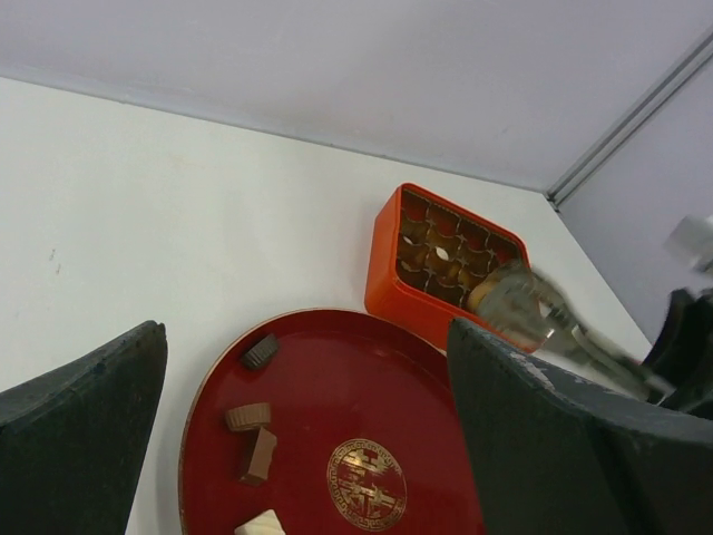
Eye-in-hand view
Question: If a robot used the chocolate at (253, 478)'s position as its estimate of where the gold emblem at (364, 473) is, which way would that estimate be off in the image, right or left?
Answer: Left

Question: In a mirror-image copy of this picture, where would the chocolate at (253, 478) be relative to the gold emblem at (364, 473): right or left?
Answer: Right

